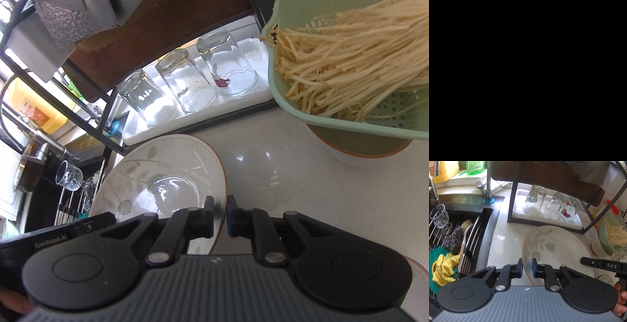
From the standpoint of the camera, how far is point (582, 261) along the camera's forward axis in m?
0.193

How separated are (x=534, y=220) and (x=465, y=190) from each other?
0.328 m

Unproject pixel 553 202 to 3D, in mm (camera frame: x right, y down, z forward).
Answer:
(83, -120, 285)

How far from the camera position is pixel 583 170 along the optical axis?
13.8cm

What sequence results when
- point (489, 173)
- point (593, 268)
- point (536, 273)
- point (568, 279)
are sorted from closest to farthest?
point (568, 279) < point (536, 273) < point (593, 268) < point (489, 173)

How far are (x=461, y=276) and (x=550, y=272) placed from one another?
215mm

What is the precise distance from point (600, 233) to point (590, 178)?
177 millimetres

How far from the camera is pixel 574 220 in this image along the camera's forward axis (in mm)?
336

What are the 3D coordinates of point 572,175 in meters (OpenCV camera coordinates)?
(0.132, -0.187, 0.203)

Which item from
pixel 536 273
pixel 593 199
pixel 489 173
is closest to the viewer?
pixel 536 273

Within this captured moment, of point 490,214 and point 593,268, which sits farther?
point 490,214

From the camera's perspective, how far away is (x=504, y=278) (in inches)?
2.82

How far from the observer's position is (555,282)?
65mm

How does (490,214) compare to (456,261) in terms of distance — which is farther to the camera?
(490,214)

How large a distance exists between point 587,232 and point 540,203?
0.246 metres

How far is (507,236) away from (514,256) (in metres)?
0.058

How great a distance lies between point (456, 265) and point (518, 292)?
281mm

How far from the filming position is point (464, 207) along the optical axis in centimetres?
25.1

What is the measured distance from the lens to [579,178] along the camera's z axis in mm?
165

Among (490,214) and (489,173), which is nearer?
(489,173)

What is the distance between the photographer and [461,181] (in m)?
0.284

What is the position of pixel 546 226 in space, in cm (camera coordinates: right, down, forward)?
(4.3, -2.7, 21.2)

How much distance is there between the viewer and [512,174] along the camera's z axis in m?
0.206
